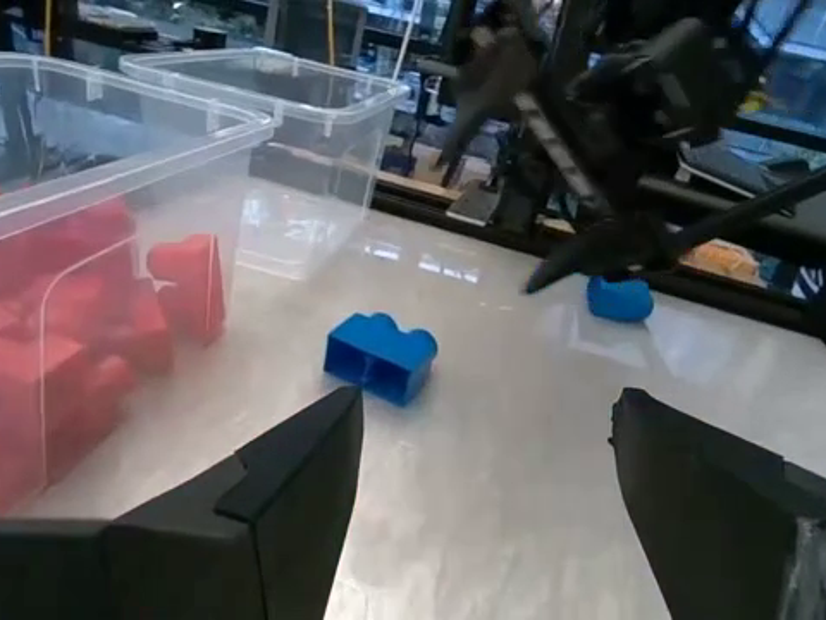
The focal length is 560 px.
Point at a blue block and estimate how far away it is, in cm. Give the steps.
Location: (618, 300)
Edges: (587, 298), (652, 301)
Size in pixels = √((652 - 587)² + (301 - 298)²) = 65 px
Real size ≈ 6.1 cm
Distance from the camera = focal length × real size / size in pixels = 560 × 6.1 / 65 = 52.6 cm
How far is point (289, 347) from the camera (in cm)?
39.6
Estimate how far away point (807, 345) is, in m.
0.582
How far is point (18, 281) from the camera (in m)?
0.203
